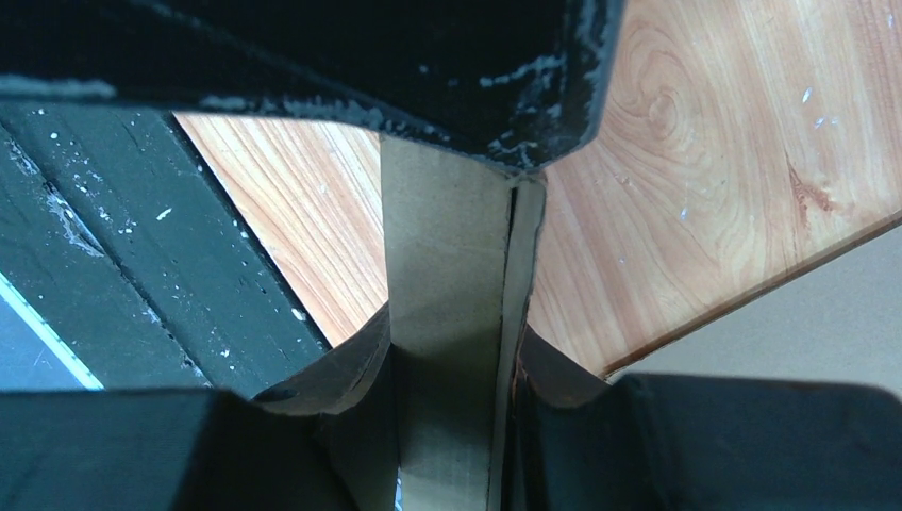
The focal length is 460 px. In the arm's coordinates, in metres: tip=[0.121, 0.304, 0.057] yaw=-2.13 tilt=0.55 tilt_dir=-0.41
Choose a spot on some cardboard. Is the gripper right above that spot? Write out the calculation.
Cardboard: at (458, 250)
Spot straight below the gripper: (443, 261)
Gap right in the picture: about 0.015 m
Gap up in the picture: about 0.039 m
Picture right, in the arm's axes = (cos(yaw), sin(yaw)) = (cos(-2.13), sin(-2.13)) = (-0.531, -0.848)
Picture up, in the arm's axes = (-sin(yaw), cos(yaw)) = (0.848, -0.531)
Move = gap right * picture right + gap up * picture up = 0.015 * (-0.531, -0.848) + 0.039 * (0.848, -0.531) = (0.025, -0.033) m
New position = tip + move = (0.121, 0.304) + (0.025, -0.033) = (0.146, 0.271) m
Distance to move = sqrt(0.025^2 + (-0.033)^2) = 0.041 m
Lined up (within 0.02 m)? 0.041 >= 0.02, so no
